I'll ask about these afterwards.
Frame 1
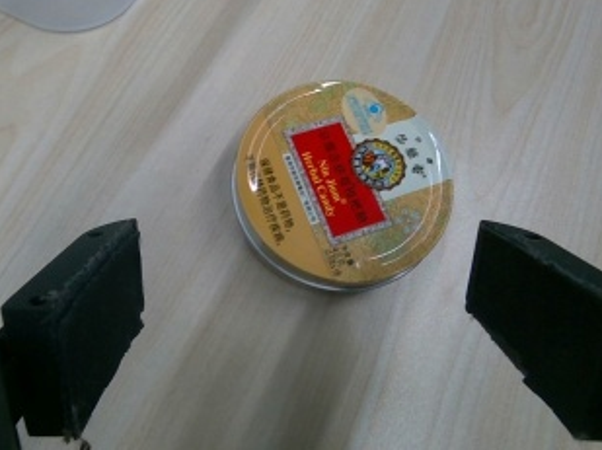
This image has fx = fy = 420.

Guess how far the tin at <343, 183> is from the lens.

about 13.2 centimetres

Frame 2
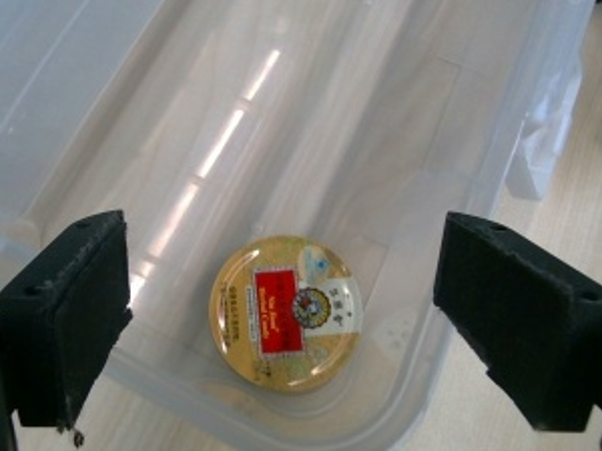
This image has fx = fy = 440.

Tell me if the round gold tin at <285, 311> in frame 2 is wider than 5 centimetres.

yep

